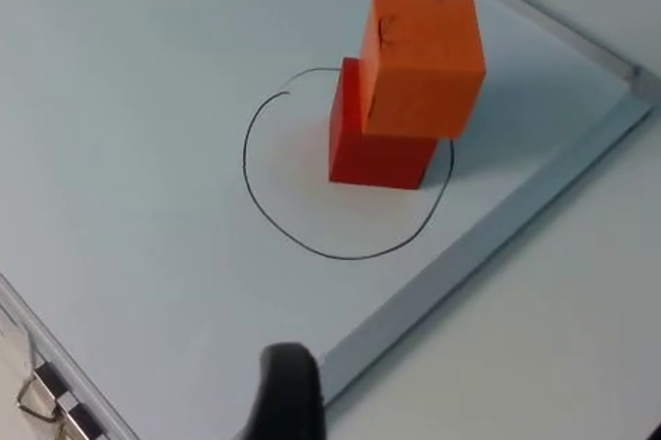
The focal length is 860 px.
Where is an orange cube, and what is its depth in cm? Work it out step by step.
Position in the image: (424, 55)
Edges: (363, 65), (484, 65)
Size in the image = 484 - 363 = 121 px
Actual size: about 5.8 cm
Depth = focal length * actual size / size in the image = 860 * 5.8 / 121 = 41.2 cm
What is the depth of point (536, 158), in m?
0.500
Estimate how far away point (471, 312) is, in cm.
44.0
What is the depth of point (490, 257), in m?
0.461
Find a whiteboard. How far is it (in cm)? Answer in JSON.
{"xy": [61, 2], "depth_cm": 57.4}
